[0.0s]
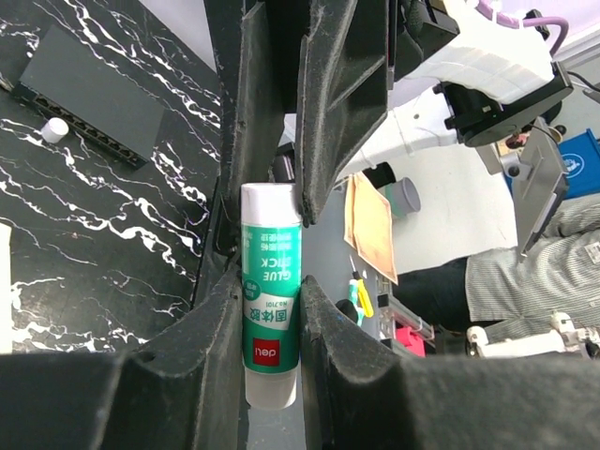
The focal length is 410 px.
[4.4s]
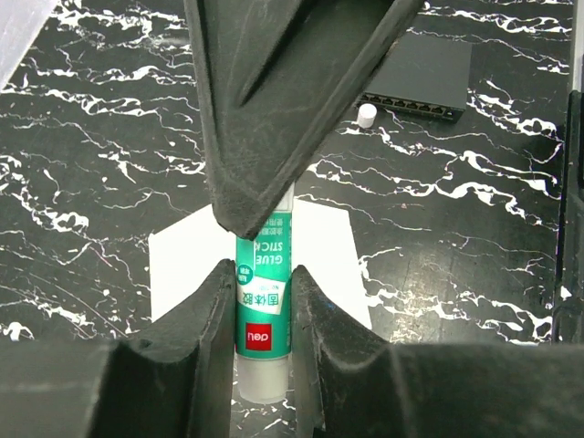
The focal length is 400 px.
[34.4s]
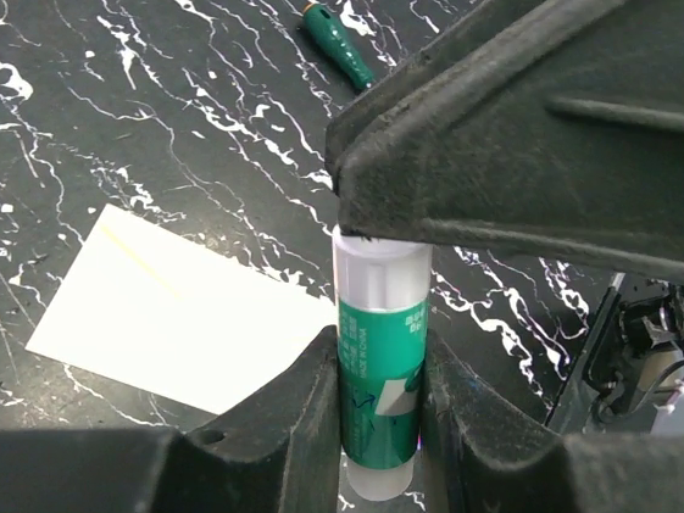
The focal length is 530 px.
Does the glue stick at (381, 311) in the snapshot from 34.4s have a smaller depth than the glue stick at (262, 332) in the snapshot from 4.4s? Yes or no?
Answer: Yes
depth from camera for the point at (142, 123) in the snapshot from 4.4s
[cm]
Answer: 48.3 cm
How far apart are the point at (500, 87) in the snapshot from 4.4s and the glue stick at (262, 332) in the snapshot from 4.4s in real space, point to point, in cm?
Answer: 50.4 cm
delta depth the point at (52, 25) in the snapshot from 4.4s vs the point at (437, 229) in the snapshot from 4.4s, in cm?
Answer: 10.9 cm
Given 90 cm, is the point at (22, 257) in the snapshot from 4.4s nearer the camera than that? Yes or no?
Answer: Yes
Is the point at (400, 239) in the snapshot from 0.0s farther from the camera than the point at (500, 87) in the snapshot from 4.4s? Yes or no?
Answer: Yes
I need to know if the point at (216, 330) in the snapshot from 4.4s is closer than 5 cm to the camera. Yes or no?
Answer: No
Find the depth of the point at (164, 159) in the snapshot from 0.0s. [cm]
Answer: 55.5 cm
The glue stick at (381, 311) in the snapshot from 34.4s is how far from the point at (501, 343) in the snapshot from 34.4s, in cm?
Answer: 44.1 cm
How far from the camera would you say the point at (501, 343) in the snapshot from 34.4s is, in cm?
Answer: 50.6 cm
